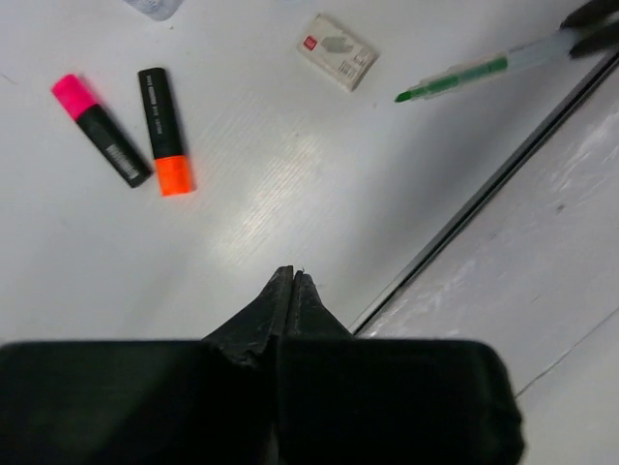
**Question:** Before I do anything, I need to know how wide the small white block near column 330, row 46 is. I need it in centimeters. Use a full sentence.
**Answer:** The small white block near column 330, row 46 is approximately 3.2 cm in width.

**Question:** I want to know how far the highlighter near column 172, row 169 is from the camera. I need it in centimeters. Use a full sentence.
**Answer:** From the lens, the highlighter near column 172, row 169 is about 32.0 cm away.

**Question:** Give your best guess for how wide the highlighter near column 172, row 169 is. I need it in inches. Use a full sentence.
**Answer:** Side to side, the width of the highlighter near column 172, row 169 is about 0.9 in.

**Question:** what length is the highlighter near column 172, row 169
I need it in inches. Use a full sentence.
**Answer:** Physically, the highlighter near column 172, row 169 is about 4.1 in in length.

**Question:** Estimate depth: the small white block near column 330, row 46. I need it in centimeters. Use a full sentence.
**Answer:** The small white block near column 330, row 46 is at a depth of 28.5 cm.

